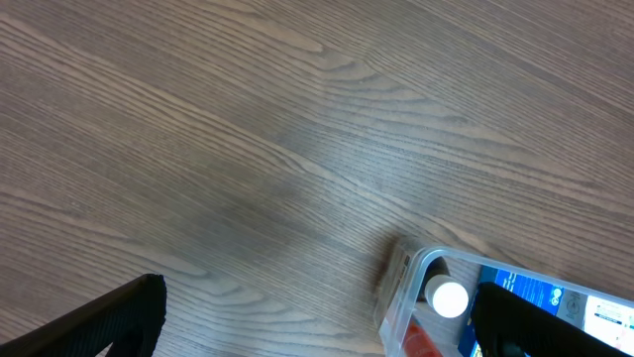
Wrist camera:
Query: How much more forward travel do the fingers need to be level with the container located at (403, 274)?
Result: roughly 15.7 centimetres
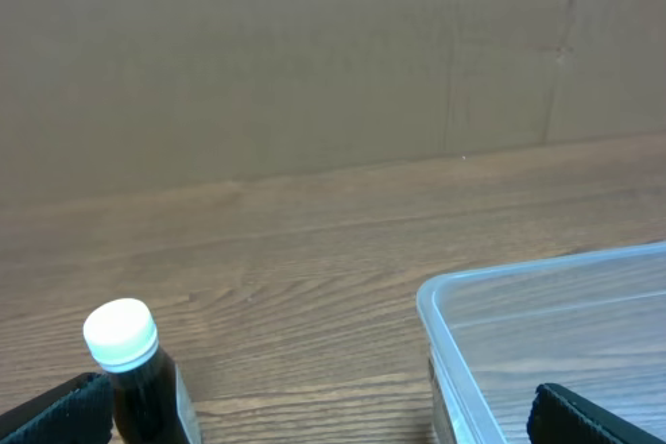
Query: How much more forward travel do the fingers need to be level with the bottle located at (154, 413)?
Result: roughly 8.1 centimetres
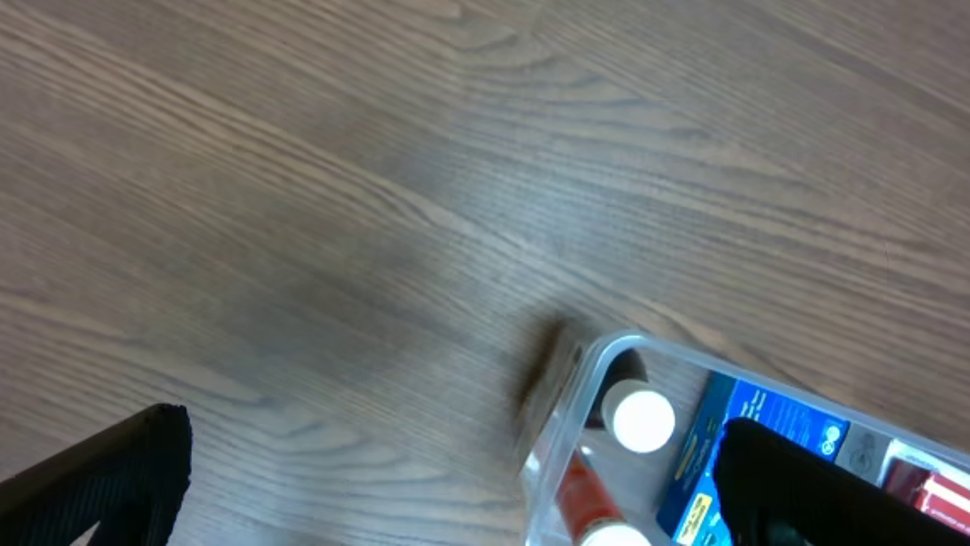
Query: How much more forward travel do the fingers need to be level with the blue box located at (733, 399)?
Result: roughly 19.6 centimetres
